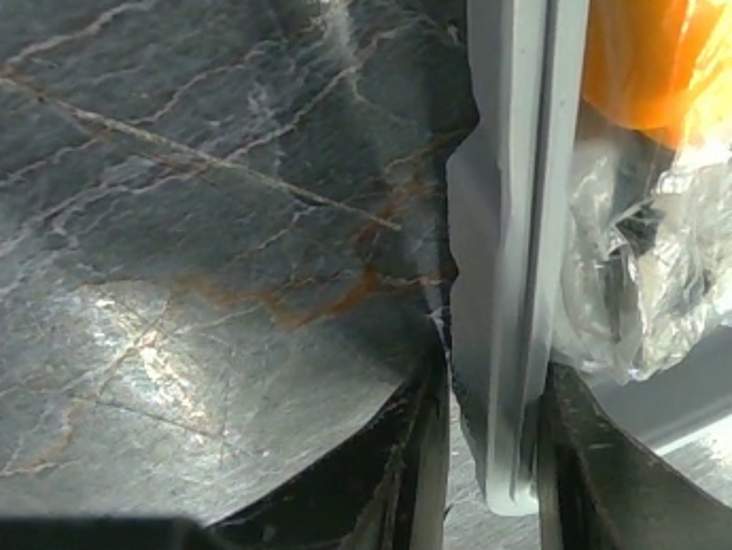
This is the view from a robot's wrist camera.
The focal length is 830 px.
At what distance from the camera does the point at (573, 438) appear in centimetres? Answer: 9.9
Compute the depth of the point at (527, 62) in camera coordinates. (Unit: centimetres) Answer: 8.0
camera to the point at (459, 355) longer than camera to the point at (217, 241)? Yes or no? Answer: yes
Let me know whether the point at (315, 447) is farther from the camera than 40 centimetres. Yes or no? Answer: no
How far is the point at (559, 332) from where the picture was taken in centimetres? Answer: 12.1
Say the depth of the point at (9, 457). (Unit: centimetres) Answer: 12.5
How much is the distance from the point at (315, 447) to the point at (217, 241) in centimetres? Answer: 5.6
